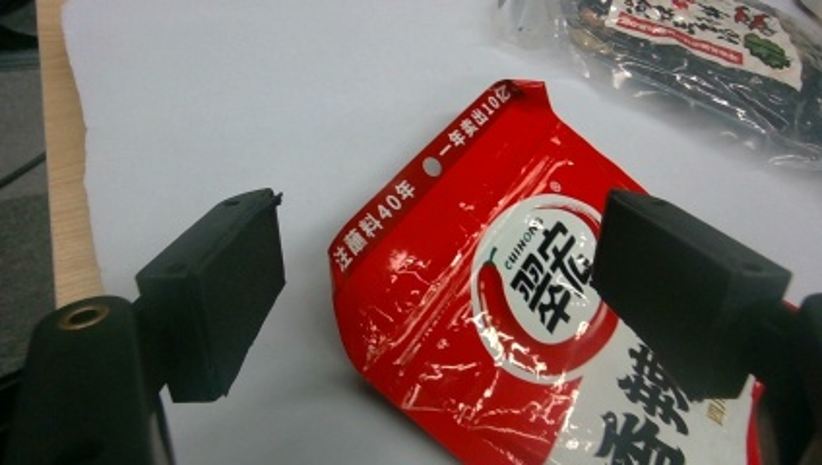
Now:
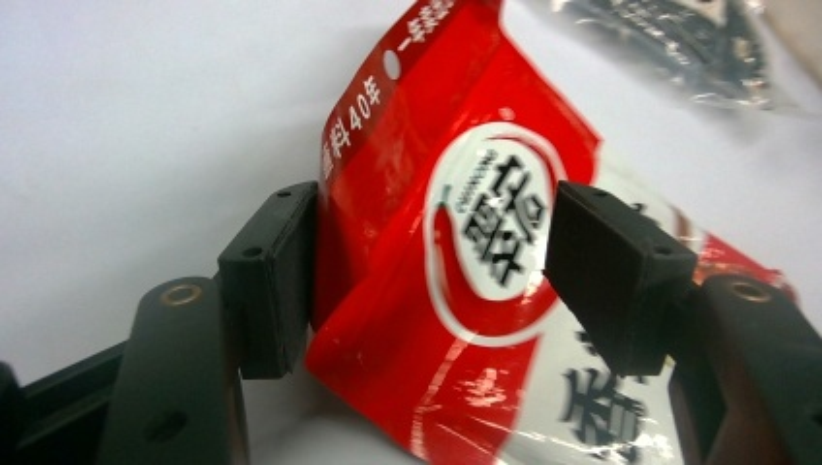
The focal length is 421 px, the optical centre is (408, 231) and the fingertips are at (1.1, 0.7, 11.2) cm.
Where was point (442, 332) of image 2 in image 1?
[490, 364]
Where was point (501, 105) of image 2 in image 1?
[550, 180]
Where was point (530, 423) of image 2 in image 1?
[567, 454]
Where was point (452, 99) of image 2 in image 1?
[497, 181]
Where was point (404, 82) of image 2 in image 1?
[443, 178]
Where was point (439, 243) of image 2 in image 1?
[483, 292]
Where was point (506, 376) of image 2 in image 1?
[548, 410]
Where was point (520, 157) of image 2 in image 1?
[567, 224]
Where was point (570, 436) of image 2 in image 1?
out of view
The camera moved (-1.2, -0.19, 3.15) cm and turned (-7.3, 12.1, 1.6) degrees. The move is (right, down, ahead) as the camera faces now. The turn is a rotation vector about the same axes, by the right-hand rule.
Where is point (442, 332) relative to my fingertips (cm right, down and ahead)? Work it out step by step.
Same point in image 1: (490, 364)
Lens distortion: small
Corrected for the turn = (490, 364) rotated by (7.3, -12.1, -1.6) degrees = (402, 304)
Disparity in x = 402 − 442 = -40 px
Pixels from centre = 402 − 408 = -6 px
Depth = (focal length × move right − pixels from centre × move ahead) / disparity = (421 × (-1.2) − (-6) × 3.15) / (-40) = (-505.2 − (-18.9)) / (-40) = -486.3 / (-40) = 12.2 cm
Right of the camera = (x − centre x) × depth / focal length = (442 − 408) × 12.2 / 421 = 1.0 cm
Down from the camera = (y − centre y) × depth / focal length = (332 − 231) × 12.2 / 421 = 2.9 cm
From the fingertips = (right, down, depth) − fingertips = (1.0, 2.9, 12.2) − (1.1, 0.7, 11.2) = (-0.1, 2.2, 1.0) cm
Would closing now pinch that exact spot? no
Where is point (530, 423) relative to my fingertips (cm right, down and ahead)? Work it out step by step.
Same point in image 1: (567, 454)
Lens distortion: small
Corrected for the turn = (567, 454) rotated by (7.3, -12.1, -1.6) degrees = (471, 377)
Disparity in x = 471 − 530 = -59 px
Pixels from centre = 471 − 408 = 63 px
Depth = (focal length × move right − pixels from centre × move ahead) / disparity = (421 × (-1.2) − 63 × 3.15) / (-59) = (-505.2 − 198.45) / (-59) = -703.65 / (-59) = 11.9 cm
Right of the camera = (x − centre x) × depth / focal length = (530 − 408) × 11.9 / 421 = 3.4 cm
Down from the camera = (y − centre y) × depth / focal length = (423 − 231) × 11.9 / 421 = 5.4 cm
From the fingertips = (right, down, depth) − fingertips = (3.4, 5.4, 11.9) − (1.1, 0.7, 11.2) = (2.3, 4.7, 0.7) cm
Would closing now pinch that exact spot? no
